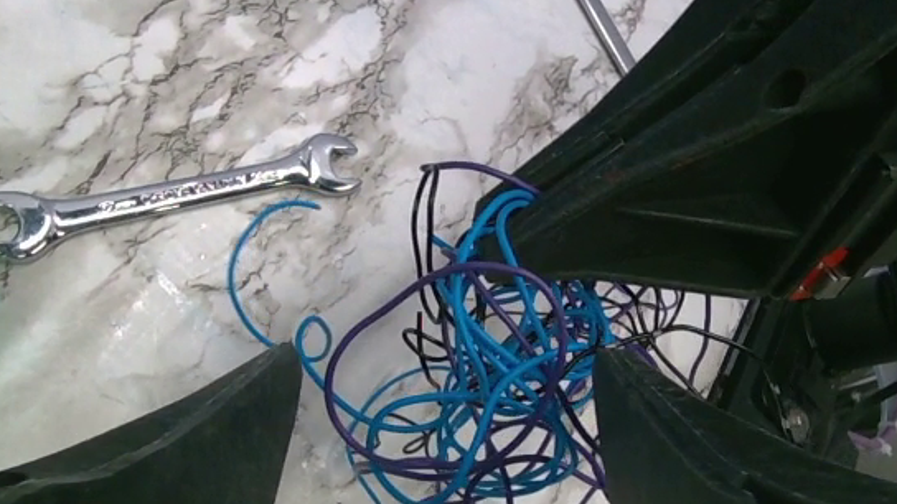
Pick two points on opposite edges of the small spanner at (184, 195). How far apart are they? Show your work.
Actual size ≈ 11.9 cm
Opposite edges: (19, 226), (332, 169)
Apparent size = √((332 − 19)² + (226 − 169)²) = 318 px
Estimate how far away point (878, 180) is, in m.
0.147
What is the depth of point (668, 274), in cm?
17.4
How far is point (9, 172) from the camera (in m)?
0.223
